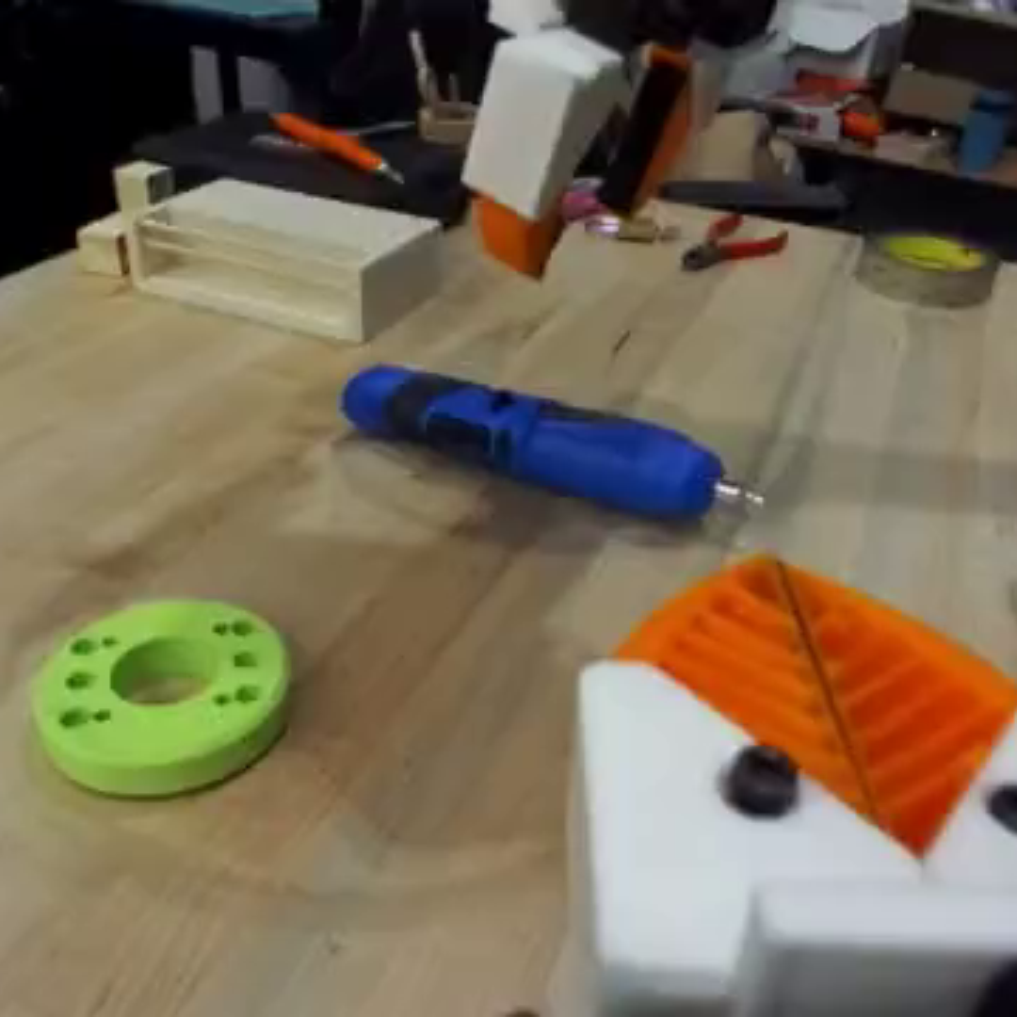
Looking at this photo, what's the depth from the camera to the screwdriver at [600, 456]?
The depth is 19.6 inches.
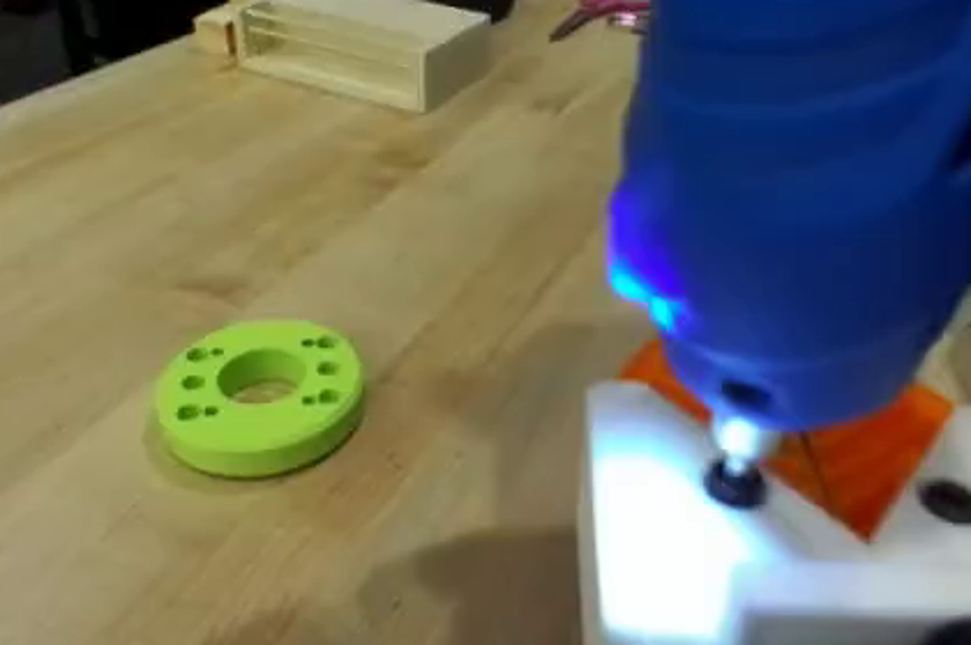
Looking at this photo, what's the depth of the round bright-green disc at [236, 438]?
The depth is 13.5 inches.
